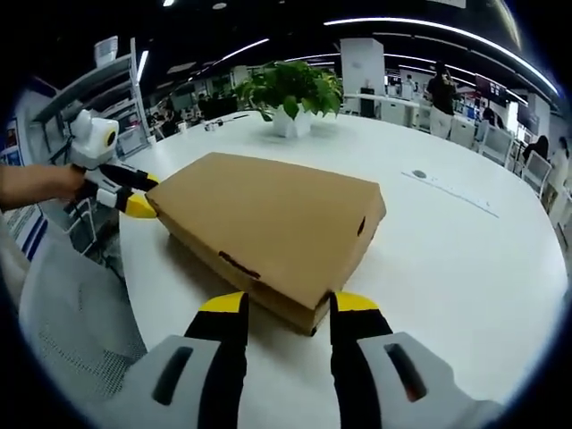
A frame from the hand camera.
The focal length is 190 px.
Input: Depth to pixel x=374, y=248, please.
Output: 0.230 meters
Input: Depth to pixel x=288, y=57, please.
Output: 4.838 meters
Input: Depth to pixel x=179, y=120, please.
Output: 4.534 meters
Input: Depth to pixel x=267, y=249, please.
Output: 0.131 meters
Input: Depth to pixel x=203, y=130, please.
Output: 1.094 meters
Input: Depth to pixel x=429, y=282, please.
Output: 0.173 meters
